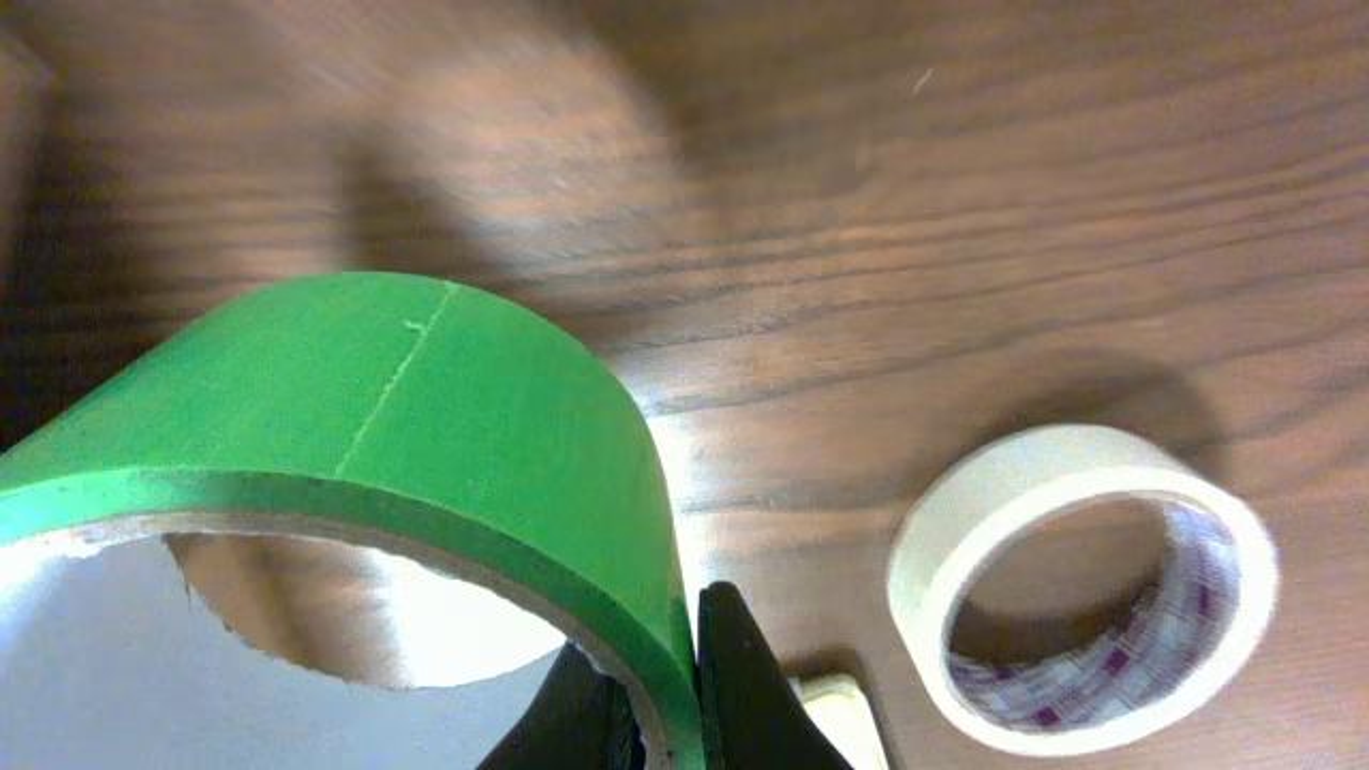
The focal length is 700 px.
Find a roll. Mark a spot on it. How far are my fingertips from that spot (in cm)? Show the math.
Where the fingertips would meet: pixel (676, 637), depth ≈ 9.5 cm
Roll: pixel (1081, 702), depth ≈ 20.2 cm
Ahead = object depth − fingertip depth = 20.2 − 9.5 = 10.7 cm
Right of the fingertips ≈ 11.9 cm
Down from the fingertips ≈ 5.9 cm
Total distance = √(ahead² + right² + down²) = √(10.7² + 11.9² + 5.9²) = 17.1 cm
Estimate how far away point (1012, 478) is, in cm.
17.2
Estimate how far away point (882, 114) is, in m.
0.154
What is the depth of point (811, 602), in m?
0.202
